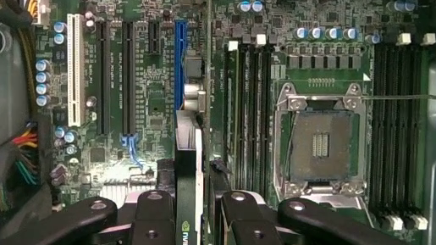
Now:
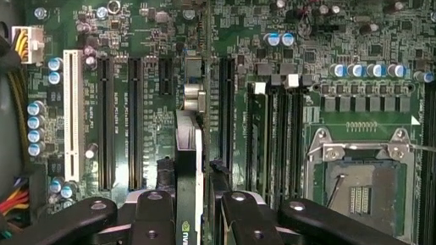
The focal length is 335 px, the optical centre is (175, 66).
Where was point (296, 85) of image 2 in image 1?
[264, 43]
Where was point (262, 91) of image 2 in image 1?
[235, 48]
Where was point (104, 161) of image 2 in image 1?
[102, 111]
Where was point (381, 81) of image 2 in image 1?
[337, 43]
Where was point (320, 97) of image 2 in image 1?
[286, 56]
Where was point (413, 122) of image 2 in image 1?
[365, 78]
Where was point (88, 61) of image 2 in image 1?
[88, 24]
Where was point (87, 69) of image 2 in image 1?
[87, 32]
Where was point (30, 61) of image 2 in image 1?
[39, 22]
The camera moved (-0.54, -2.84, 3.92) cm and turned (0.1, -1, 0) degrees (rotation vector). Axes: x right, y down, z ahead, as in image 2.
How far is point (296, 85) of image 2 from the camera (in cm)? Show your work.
Same point in image 1: (264, 43)
Lens distortion: small
Without the rotation = (264, 43) rotated by (-0.1, 1, 0) degrees = (270, 43)
Parallax in y = 43 - 85 = -42 px
Pixels from centre = 43 - 66 = -23 px
Depth = (focal length × move down - pixels from centre × move ahead) / parallax = (335 × (-2.84) - (-23) × 3.92) / (-42) = (-951.4 - (-90.16)) / (-42) = -861.24 / (-42) = 20.5 cm
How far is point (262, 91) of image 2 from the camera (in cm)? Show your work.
Same point in image 1: (235, 48)
Lens distortion: small
Without the rotation = (235, 48) rotated by (-0.1, 1, 0) degrees = (241, 49)
Parallax in y = 49 - 91 = -42 px
Pixels from centre = 49 - 66 = -17 px
Depth = (focal length × move down - pixels from centre × move ahead) / parallax = (335 × (-2.84) - (-17) × 3.92) / (-42) = (-951.4 - (-66.64)) / (-42) = -884.76 / (-42) = 21.1 cm
